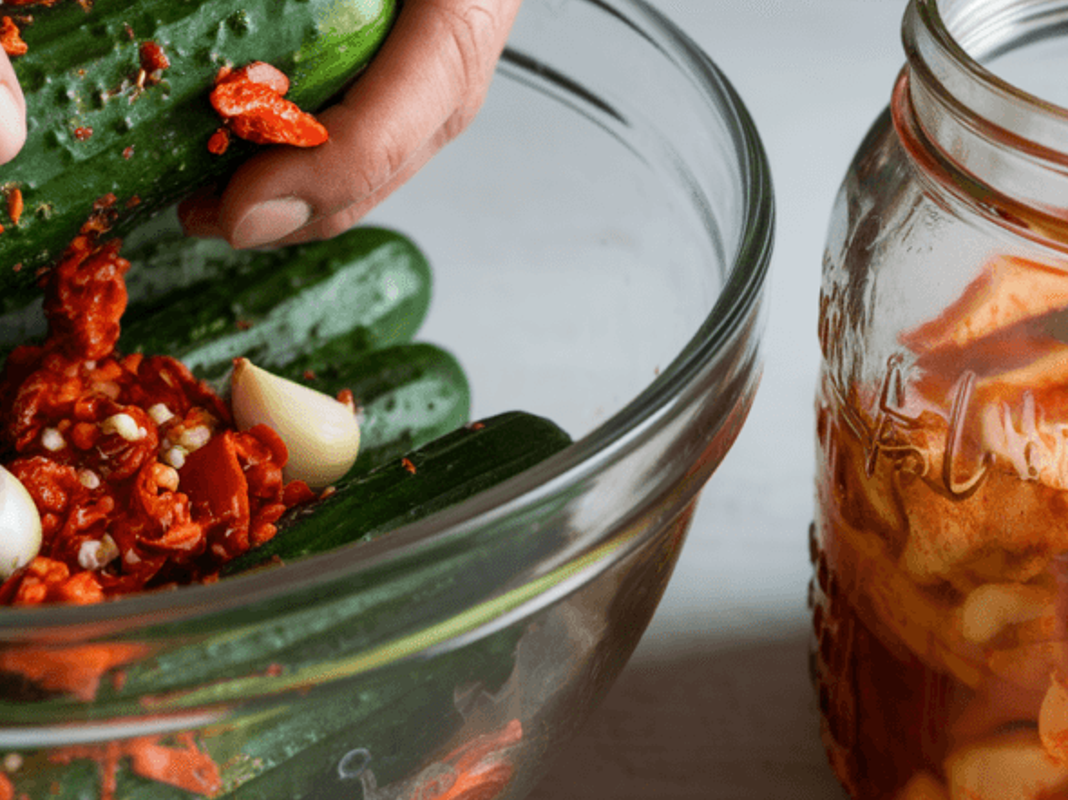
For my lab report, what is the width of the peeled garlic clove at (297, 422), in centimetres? About 1.6 centimetres.
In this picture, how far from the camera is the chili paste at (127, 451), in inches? About 16.2 inches.
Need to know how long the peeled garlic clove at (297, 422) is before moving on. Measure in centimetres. About 2.7 centimetres.
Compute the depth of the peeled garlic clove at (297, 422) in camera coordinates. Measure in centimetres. About 43.2 centimetres.
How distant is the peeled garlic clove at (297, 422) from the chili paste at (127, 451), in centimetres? About 3.3 centimetres.
